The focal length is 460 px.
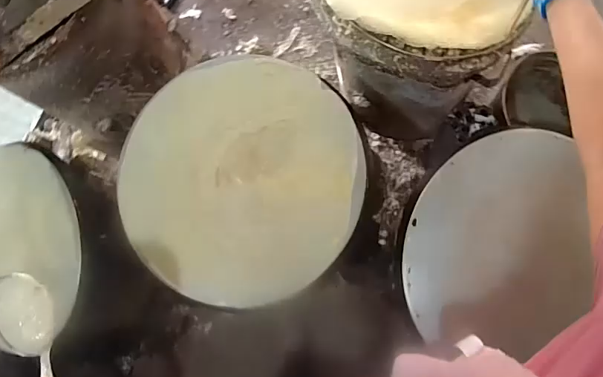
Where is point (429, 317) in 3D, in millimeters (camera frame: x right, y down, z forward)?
(176, 184, 609)

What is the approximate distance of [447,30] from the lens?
23.21 inches

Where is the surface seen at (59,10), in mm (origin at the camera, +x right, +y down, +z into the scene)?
(-420, -291, 661)

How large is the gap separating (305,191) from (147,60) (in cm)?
54.3

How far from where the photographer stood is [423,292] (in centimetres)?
62.0

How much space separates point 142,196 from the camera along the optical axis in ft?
2.26

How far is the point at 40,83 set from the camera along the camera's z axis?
752 mm

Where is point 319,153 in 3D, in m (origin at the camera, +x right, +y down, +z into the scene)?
(0.026, -0.052, 0.667)

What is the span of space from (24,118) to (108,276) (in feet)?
2.98

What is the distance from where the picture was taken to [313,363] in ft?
4.29

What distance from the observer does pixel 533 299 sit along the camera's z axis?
1.861 feet

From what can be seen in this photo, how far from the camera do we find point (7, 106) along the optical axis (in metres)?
1.22

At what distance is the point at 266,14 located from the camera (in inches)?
60.59

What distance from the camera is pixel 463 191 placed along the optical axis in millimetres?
620
